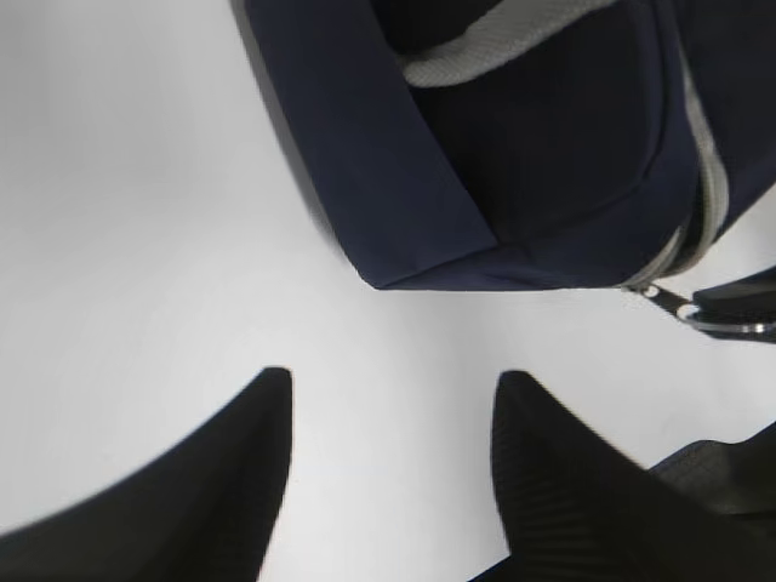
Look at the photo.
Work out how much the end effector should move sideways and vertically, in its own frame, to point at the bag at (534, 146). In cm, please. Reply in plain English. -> Aligning the claw with the bag at (534, 146) in the tool frame takes 4.4 cm right and 4.2 cm up.
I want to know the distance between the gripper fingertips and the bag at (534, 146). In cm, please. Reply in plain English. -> The bag at (534, 146) sits 11.0 cm from the gripper's fingertips.
